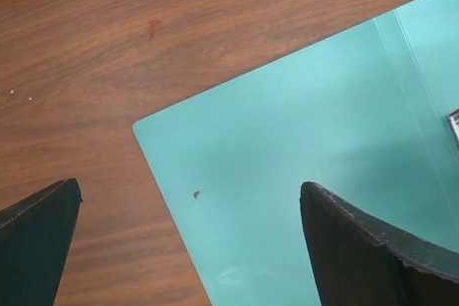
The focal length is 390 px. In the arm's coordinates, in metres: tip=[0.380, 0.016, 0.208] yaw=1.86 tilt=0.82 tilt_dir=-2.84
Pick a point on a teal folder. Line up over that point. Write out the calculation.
Teal folder: at (345, 115)
Spot straight below the gripper: (199, 147)
Offset right in the image ~ 0.130 m
Offset up in the image ~ 0.030 m
Image right, in the arm's axes = (cos(yaw), sin(yaw)) = (cos(1.86), sin(1.86)) = (-0.285, 0.958)
Image up, in the arm's axes = (-sin(yaw), cos(yaw)) = (-0.958, -0.285)
Move = offset right * image right + offset up * image up = 0.130 * (-0.285, 0.958) + 0.030 * (-0.958, -0.285) = (-0.066, 0.116) m
New position = tip + move = (0.380, 0.016) + (-0.066, 0.116) = (0.314, 0.132) m
Length of the move = sqrt((-0.066)**2 + 0.116**2) = 0.133 m
Lined up already (within 0.02 m)? 0.133 >= 0.02, so no
